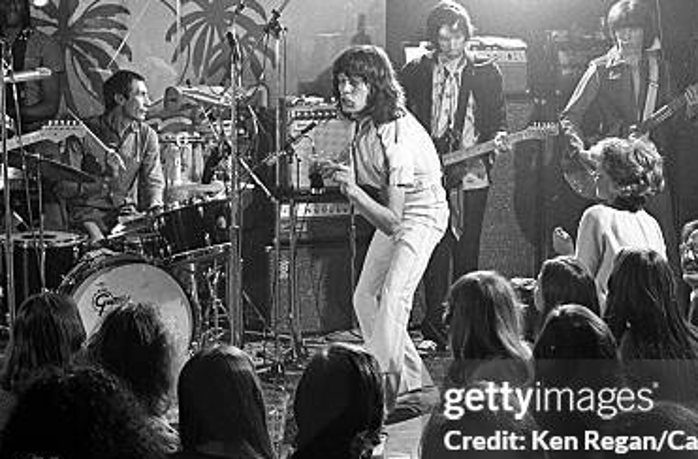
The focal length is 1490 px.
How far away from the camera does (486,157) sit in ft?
30.3

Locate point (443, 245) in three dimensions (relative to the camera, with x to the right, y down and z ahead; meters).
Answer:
(0.60, 0.10, 9.49)

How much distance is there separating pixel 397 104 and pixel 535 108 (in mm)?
2922

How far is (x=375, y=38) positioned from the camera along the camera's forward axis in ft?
34.3

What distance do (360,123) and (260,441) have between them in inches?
147

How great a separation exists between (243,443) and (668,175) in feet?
22.1

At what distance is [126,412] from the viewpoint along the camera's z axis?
311 centimetres

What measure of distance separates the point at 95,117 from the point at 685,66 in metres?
3.95

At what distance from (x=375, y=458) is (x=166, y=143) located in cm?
378

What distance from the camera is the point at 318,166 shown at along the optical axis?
7451mm

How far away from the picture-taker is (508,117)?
9693 millimetres

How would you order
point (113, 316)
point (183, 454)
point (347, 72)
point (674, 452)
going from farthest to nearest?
point (347, 72), point (113, 316), point (183, 454), point (674, 452)

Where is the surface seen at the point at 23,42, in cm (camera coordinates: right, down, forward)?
(-203, -117, 929)

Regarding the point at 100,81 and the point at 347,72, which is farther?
the point at 100,81

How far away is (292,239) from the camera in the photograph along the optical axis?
8.52m

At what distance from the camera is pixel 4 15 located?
9103 mm

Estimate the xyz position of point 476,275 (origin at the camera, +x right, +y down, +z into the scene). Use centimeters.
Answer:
(45, 16, 528)

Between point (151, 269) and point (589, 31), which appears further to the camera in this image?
point (589, 31)

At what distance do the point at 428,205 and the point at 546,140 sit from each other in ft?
9.04

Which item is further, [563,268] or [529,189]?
[529,189]

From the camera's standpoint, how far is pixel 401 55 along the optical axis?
33.6ft

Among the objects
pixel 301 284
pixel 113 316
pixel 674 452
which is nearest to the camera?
pixel 674 452

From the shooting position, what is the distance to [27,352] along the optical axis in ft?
14.7
